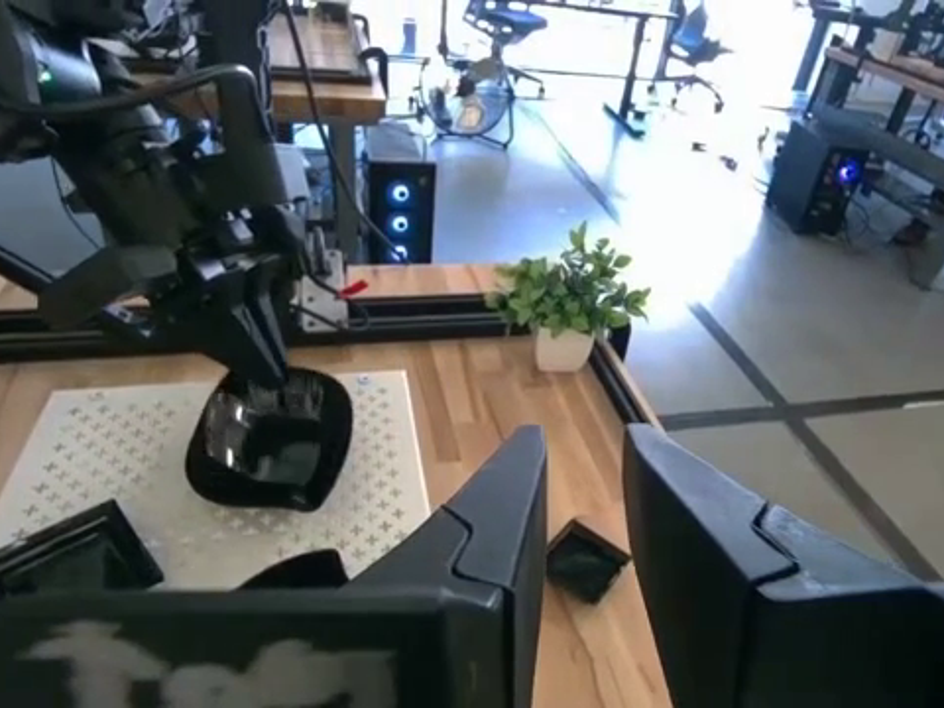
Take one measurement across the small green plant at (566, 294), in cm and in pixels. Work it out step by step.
Physical size ~ 15.0 cm
Opposite edges: (514, 323), (630, 261)
Apparent size = sqrt((630 - 514)**2 + (323 - 261)**2) = 132 px
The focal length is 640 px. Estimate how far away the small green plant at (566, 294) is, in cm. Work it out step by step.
Depth = focal length * physical size / apparent size = 640 * 15.0 / 132 = 72.7 cm
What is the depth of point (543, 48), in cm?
472.0
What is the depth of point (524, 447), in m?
0.095
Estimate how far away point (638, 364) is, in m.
2.282
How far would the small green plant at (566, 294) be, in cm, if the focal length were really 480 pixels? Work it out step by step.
Depth = focal length * physical size / apparent size = 480 * 15.0 / 132 = 54.5 cm
